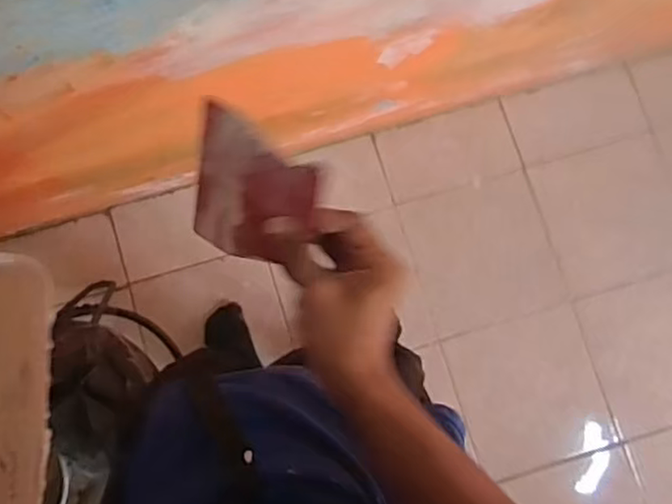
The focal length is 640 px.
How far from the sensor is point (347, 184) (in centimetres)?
140.5

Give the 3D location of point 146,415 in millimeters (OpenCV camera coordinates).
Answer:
(-179, 148, 603)

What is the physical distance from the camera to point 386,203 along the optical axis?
1433 mm

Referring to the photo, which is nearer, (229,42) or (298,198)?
(298,198)

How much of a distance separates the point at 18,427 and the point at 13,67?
0.251 metres

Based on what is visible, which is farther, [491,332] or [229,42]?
[491,332]

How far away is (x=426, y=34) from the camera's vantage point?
0.690 metres

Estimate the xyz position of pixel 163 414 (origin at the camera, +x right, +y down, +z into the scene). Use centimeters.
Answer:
(-15.6, 14.1, 57.8)

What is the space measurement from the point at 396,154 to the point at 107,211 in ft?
2.083

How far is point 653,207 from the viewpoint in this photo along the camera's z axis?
1.517m

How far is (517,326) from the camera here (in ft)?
4.832

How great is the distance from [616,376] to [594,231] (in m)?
0.310

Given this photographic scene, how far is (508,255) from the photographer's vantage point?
4.815 ft

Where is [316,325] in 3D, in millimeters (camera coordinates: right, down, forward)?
(-15, 44, 419)

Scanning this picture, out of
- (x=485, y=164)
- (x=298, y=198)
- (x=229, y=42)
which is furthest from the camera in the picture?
(x=485, y=164)

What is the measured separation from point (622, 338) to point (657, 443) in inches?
9.03

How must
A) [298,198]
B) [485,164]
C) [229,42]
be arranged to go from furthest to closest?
[485,164] > [229,42] > [298,198]

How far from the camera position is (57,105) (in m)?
0.525

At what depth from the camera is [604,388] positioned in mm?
1512

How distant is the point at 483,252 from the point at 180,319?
2.192 feet

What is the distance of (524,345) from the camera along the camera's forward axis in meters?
1.479

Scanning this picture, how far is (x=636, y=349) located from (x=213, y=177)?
130.5 cm
